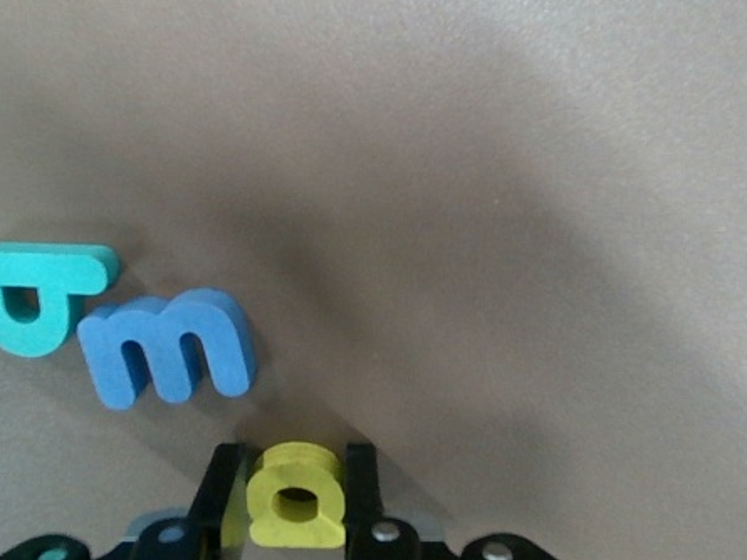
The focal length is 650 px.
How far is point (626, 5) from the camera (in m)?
0.121
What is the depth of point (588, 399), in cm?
14.7
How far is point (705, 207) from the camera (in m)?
0.131
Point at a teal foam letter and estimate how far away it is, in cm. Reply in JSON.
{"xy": [62, 272], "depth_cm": 14.0}
